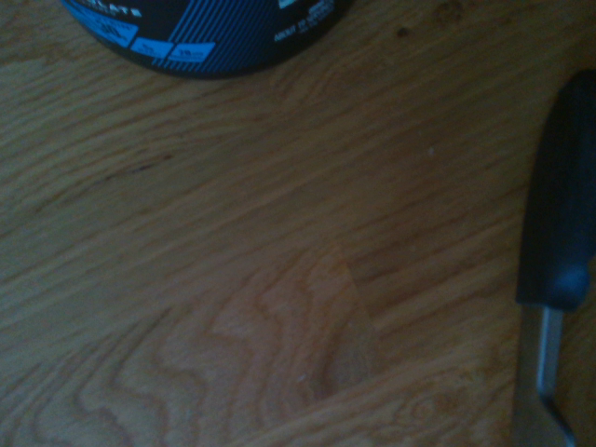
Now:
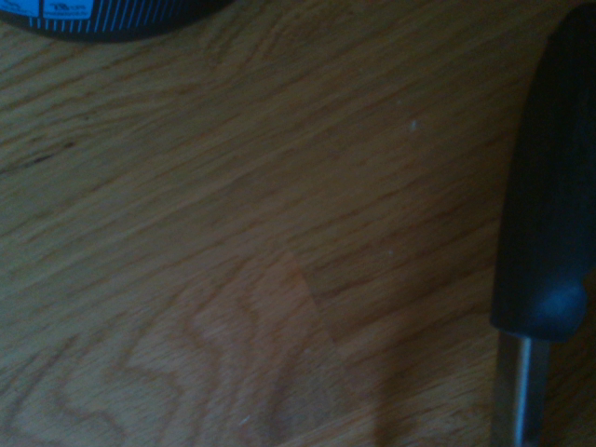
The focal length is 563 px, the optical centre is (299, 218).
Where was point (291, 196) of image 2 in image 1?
[339, 204]
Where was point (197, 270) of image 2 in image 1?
[265, 259]
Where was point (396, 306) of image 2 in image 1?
[418, 290]
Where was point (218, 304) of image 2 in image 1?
[281, 286]
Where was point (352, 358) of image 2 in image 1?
[384, 329]
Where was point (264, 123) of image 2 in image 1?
[319, 146]
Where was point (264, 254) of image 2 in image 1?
[317, 248]
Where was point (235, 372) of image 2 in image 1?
[293, 338]
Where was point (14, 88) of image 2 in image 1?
[122, 112]
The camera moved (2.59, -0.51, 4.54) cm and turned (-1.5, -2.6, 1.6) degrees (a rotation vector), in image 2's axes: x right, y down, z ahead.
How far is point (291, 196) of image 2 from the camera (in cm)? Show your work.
Same point in image 1: (339, 204)
Lens distortion: small
With the camera's turn undone = (339, 204) rotated by (1.5, 2.6, -1.6) degrees = (364, 188)
Disparity in x = 364 - 291 = 73 px
Pixels from centre = 364 - 299 = 65 px
Depth = (focal length * move right - pixels from centre * move ahead) / disparity = (563 * 2.59 - 65 * 4.54) / 73 = (1458.17 - 295.1) / 73 = 1163.07 / 73 = 15.9 cm
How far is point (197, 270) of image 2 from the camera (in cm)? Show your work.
Same point in image 1: (265, 259)
Lens distortion: small
With the camera's turn undone = (265, 259) rotated by (1.5, 2.6, -1.6) degrees = (292, 245)
Disparity in x = 292 - 197 = 95 px
Pixels from centre = 292 - 299 = -7 px
Depth = (focal length * move right - pixels from centre * move ahead) / disparity = (563 * 2.59 - (-7) * 4.54) / 95 = (1458.17 - (-31.78)) / 95 = 1489.95 / 95 = 15.7 cm
